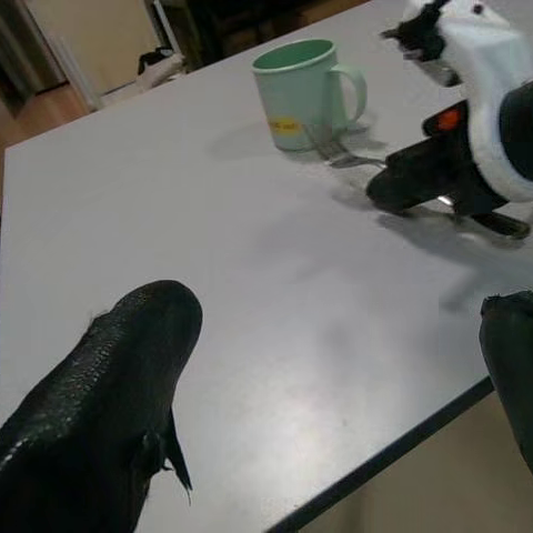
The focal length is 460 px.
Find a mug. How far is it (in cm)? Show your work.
Position in the image: (298, 74)
Edges: (265, 107), (362, 75)
Apparent size = √((362 - 265)² + (107 - 75)²) = 102 px
Physical size ≈ 8.5 cm
Depth = focal length × physical size / apparent size = 460 × 8.5 / 102 = 38.3 cm
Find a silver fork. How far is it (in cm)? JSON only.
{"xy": [520, 228], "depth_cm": 28.0}
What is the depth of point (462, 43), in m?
0.207
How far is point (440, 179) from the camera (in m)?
0.256
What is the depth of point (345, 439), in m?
0.218
